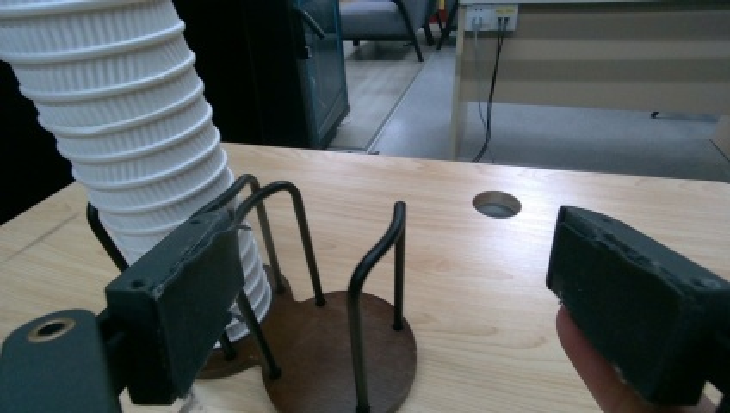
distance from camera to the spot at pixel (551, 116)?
roughly 6.9 ft

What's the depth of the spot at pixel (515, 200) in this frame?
roughly 1.3 ft

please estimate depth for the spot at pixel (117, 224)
roughly 0.7 ft

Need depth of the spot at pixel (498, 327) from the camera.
roughly 0.9 ft

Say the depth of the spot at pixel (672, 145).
roughly 5.7 ft

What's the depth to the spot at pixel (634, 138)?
roughly 6.0 ft

